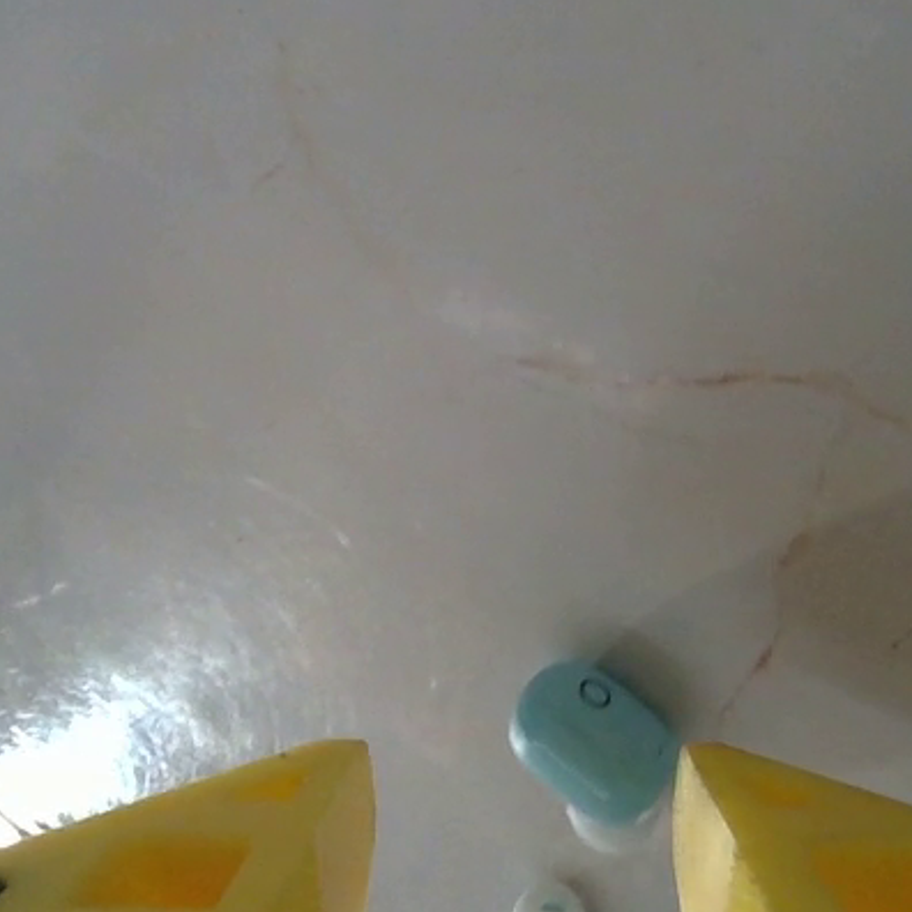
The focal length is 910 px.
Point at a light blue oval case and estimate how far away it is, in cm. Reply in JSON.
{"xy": [586, 735], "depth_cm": 11.2}
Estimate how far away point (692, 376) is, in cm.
9.2
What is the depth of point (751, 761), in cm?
8.4
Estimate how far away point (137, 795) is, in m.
0.221
